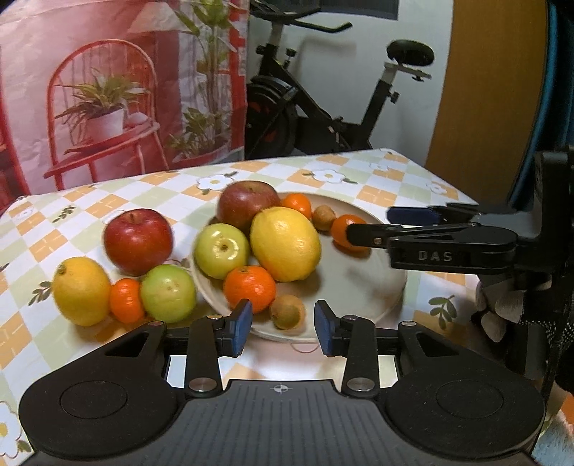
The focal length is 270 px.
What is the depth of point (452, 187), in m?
0.43
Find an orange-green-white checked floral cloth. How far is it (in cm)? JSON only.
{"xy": [56, 233], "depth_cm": 27.7}
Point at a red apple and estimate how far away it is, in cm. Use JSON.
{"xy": [138, 238], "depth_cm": 20.5}
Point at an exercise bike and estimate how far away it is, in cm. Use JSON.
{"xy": [276, 130], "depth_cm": 129.0}
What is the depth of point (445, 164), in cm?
70.5
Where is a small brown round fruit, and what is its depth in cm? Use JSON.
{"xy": [287, 309], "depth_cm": 18.5}
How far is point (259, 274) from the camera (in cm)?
19.8
